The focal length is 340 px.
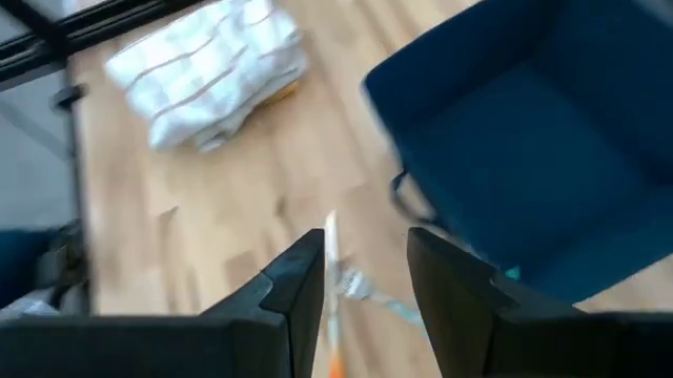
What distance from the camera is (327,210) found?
45.1 cm

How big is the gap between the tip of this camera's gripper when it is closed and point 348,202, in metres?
0.34

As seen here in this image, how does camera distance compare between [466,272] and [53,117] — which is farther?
[53,117]

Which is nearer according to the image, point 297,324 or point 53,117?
point 297,324

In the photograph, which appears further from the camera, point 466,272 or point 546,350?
point 466,272

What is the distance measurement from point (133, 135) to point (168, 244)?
0.20 m

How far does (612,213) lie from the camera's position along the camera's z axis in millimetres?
378

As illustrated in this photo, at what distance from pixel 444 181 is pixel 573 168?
151 millimetres

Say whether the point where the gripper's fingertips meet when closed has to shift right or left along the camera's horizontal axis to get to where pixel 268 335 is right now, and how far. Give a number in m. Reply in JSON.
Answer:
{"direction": "left", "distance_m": 0.019}

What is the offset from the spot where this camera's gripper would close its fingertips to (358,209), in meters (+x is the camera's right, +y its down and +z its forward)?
(0.020, 0.008, 0.336)

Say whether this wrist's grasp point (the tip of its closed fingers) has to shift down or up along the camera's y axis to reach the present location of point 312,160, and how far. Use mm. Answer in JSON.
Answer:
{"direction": "up", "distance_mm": 59}

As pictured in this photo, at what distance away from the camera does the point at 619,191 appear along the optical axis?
0.39 meters

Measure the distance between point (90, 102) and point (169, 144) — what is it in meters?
0.24

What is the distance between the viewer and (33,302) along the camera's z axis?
426 mm

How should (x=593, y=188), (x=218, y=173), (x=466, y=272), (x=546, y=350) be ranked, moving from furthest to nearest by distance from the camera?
(x=218, y=173) > (x=593, y=188) > (x=466, y=272) > (x=546, y=350)

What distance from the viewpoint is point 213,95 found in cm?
46.3

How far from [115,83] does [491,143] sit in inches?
24.25

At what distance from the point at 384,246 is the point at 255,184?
20.1cm

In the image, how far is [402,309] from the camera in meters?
0.39

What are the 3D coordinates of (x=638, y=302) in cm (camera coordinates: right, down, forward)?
(31.9, 12.0, 35.4)

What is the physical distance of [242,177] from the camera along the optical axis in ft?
1.62

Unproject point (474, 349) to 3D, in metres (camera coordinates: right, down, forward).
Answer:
(0.028, 0.032, 0.067)

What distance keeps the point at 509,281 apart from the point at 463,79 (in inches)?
16.43

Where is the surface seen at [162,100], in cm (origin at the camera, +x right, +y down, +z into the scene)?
(-23.2, -12.0, 45.8)

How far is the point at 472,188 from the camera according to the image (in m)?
0.42

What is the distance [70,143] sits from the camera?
21.93 inches

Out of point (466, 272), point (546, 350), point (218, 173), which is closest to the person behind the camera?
point (546, 350)
